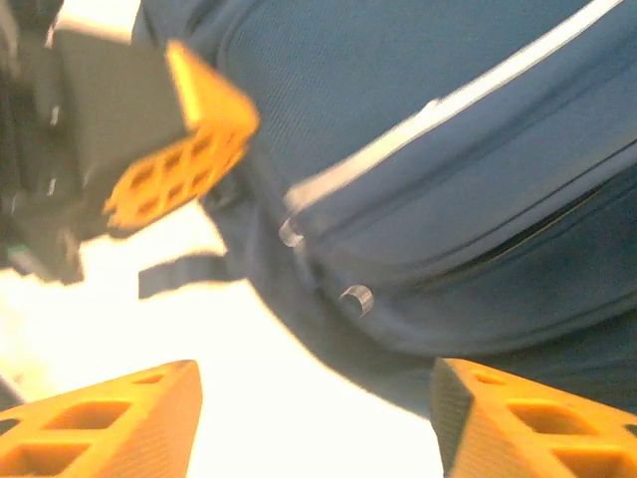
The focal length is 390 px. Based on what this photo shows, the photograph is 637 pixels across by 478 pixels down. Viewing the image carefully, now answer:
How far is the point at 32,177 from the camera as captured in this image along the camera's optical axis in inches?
4.50

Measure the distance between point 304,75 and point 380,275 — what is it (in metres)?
0.095

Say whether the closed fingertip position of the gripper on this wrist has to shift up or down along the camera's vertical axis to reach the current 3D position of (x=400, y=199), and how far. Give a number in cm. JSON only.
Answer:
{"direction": "up", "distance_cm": 4.8}

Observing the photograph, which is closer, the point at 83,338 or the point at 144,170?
the point at 144,170

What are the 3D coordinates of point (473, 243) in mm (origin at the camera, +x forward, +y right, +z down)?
(140, 56, 2)

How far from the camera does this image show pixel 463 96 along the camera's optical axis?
14.3cm

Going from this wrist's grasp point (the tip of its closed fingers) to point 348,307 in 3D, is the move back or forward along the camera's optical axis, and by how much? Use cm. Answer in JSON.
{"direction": "forward", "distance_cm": 7.6}

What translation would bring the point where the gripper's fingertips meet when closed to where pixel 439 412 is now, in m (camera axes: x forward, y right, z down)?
(-0.004, 0.028, 0.007)

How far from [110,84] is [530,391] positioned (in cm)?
14.1

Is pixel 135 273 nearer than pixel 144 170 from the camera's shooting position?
No

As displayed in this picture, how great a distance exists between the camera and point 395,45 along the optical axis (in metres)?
0.162

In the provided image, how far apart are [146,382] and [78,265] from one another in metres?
0.092

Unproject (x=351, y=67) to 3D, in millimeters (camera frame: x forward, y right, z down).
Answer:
(167, 15, -72)

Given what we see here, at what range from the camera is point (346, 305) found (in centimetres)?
17.0

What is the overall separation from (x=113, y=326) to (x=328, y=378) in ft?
0.695

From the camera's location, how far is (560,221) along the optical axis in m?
0.132

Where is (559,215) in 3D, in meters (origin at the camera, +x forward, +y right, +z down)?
(0.132, 0.082, -0.007)

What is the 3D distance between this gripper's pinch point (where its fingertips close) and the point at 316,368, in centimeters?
15.4

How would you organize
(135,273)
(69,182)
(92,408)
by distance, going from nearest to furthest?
1. (92,408)
2. (69,182)
3. (135,273)

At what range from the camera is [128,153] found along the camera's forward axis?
0.385 feet

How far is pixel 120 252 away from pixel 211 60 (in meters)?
0.217

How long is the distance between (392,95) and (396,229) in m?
0.054

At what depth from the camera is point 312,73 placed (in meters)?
0.174

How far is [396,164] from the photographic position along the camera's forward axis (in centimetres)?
14.6

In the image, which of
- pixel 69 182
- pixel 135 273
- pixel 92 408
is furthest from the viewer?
pixel 135 273

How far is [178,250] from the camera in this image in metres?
0.316
